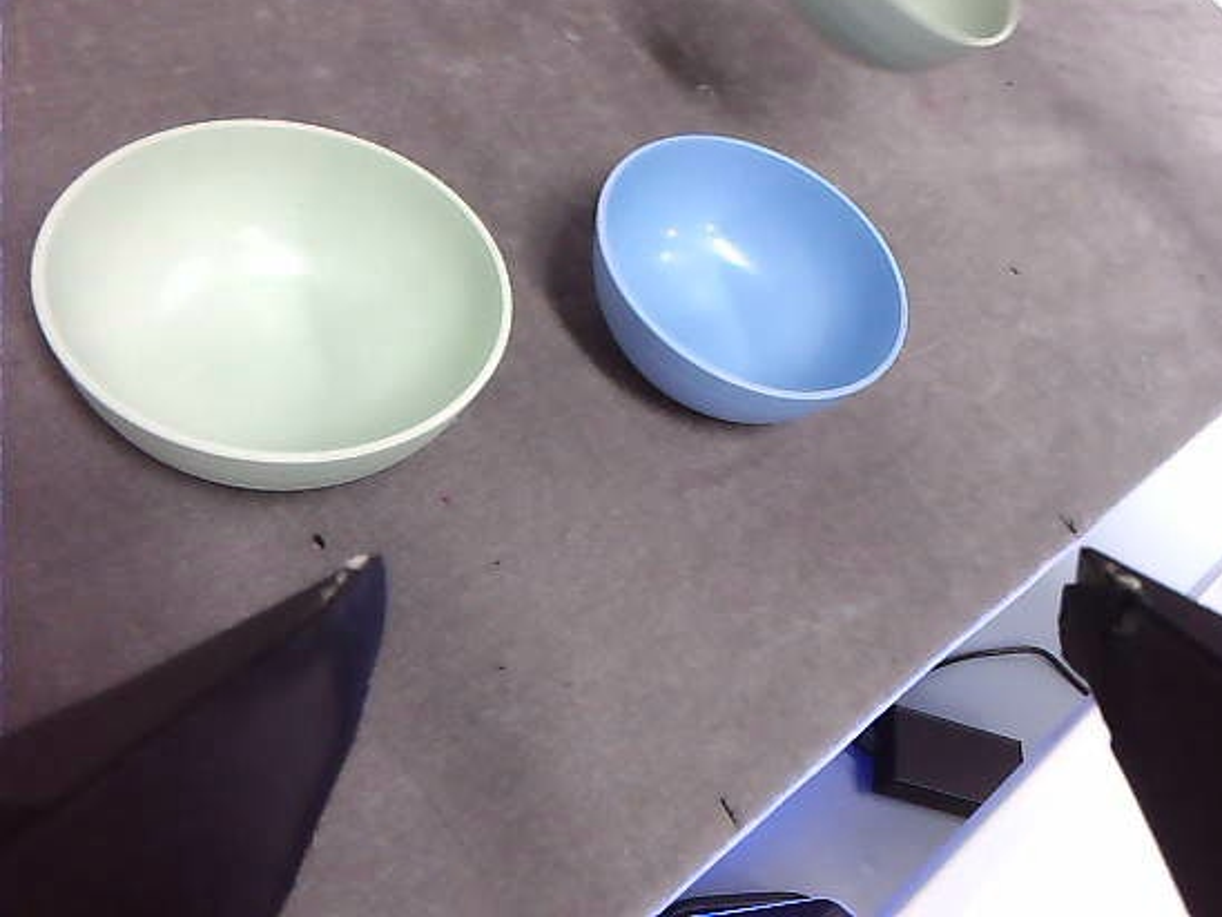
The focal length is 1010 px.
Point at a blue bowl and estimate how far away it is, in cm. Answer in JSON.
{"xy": [752, 282], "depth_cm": 47.4}
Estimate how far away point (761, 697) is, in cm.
36.2
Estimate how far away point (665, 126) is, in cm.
53.1
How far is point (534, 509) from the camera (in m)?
0.37
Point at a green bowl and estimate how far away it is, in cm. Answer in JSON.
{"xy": [270, 304], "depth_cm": 37.2}
